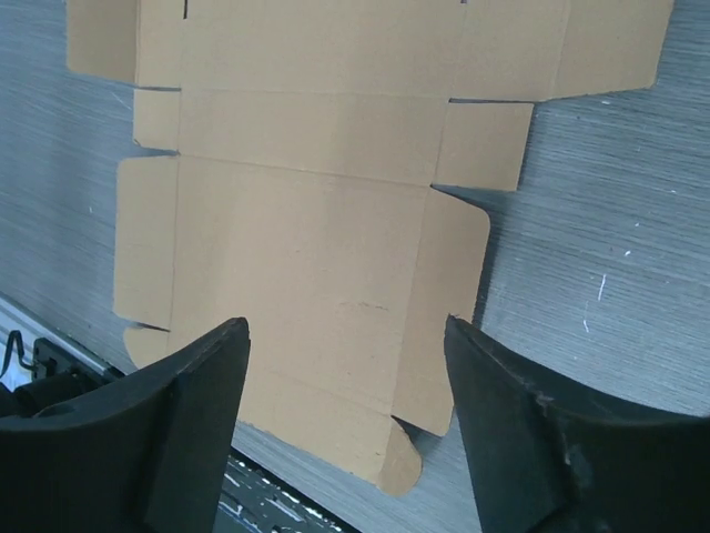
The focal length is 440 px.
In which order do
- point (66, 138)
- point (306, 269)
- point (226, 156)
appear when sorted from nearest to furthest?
point (306, 269) < point (226, 156) < point (66, 138)

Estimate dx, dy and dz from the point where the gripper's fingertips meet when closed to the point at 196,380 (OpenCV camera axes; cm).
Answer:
(-3.3, 0.7, -4.8)

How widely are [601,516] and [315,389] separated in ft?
1.075

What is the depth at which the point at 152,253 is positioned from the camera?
0.451m

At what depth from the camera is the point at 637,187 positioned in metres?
0.253

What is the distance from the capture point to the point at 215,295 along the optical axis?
1.369 ft

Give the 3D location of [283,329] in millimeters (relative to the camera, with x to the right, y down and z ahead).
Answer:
(-58, 51, 385)

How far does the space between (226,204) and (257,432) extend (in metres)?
0.216

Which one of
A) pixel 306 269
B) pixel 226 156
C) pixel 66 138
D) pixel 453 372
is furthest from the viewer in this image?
pixel 66 138

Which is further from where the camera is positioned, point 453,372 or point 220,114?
point 220,114

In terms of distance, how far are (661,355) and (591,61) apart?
18.0cm

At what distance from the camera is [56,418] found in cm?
6.8

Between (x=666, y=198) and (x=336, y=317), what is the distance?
0.235 metres

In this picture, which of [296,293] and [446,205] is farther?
[296,293]

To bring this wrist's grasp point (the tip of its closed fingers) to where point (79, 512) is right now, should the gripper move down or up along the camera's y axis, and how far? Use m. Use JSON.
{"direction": "down", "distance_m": 0.017}

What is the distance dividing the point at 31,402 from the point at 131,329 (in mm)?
127

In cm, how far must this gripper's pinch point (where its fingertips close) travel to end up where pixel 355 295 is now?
19.9

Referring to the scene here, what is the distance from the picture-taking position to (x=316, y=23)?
33.5cm

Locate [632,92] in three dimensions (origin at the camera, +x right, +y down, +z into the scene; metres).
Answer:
(0.164, -0.103, 0.249)

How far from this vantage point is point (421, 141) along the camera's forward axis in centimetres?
30.9

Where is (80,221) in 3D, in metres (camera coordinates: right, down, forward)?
(-0.312, -0.058, 0.502)

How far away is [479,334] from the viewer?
0.401 ft

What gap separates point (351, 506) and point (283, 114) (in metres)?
0.337

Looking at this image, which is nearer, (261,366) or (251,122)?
(251,122)

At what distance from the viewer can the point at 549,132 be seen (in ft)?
0.888

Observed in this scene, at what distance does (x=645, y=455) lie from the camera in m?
0.049

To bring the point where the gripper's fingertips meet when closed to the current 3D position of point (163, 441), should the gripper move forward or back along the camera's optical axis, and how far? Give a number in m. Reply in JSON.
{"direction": "back", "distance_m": 0.065}
